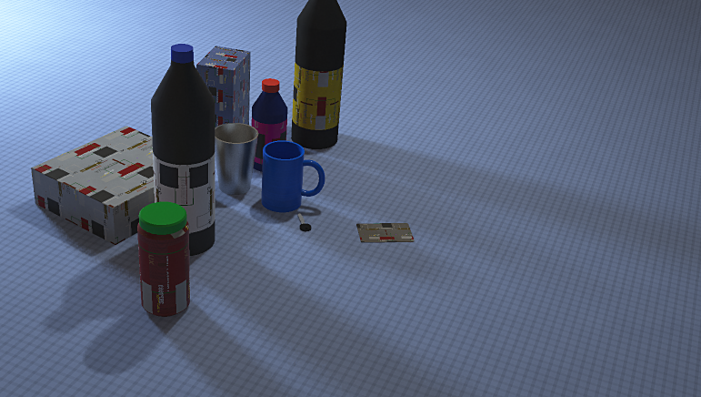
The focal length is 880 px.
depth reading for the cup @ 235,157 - 1.43 m.
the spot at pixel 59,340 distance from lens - 1.14 m.
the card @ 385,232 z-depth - 1.41 m.
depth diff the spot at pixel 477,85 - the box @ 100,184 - 0.61 m.
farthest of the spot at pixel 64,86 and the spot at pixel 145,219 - The spot at pixel 64,86.
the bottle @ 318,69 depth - 1.56 m.
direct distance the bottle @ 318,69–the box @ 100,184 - 0.44 m.
